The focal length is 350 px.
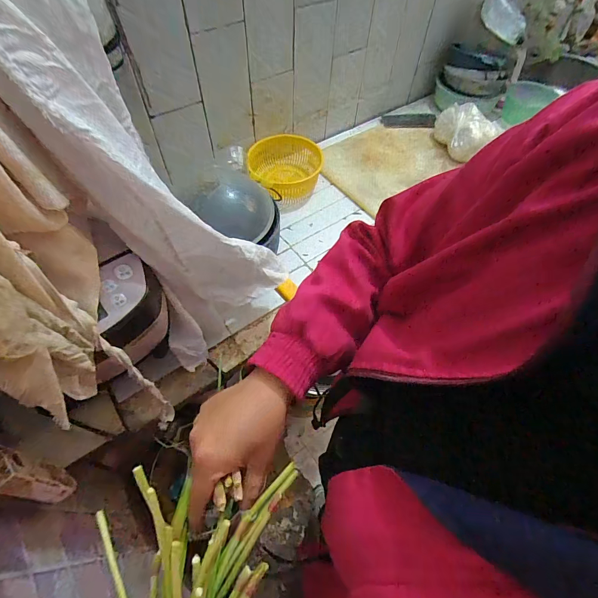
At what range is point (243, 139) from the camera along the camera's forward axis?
90.4cm

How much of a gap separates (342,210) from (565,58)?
4.557ft

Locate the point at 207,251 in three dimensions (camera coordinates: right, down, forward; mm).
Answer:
(-130, -68, 496)

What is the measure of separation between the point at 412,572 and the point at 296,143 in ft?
3.160

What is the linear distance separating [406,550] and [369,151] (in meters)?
1.027

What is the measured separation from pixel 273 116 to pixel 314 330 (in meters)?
0.779

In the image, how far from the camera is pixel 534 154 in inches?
8.33

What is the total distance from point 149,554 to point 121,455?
26.5cm

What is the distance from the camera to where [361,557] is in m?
0.225

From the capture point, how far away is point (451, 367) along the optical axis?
9.18 inches

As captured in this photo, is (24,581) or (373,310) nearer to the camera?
(373,310)

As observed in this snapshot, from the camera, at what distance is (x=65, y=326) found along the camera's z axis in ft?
1.220

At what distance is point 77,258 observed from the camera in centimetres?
38.8

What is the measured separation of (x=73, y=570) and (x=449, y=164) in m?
1.239

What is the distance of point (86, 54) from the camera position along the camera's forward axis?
33.6 centimetres

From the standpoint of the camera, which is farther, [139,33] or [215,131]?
[215,131]

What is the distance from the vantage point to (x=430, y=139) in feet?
3.590

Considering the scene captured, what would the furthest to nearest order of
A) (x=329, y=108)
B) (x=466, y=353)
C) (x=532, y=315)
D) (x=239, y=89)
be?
(x=329, y=108), (x=239, y=89), (x=466, y=353), (x=532, y=315)

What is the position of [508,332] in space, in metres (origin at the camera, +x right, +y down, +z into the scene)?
(0.126, 0.020, 0.209)

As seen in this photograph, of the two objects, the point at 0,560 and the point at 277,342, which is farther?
the point at 0,560

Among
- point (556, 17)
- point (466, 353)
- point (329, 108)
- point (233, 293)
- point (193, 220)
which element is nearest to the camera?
point (466, 353)

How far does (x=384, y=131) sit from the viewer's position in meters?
1.096

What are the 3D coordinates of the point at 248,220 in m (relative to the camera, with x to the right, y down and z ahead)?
(-0.099, -0.154, 0.680)
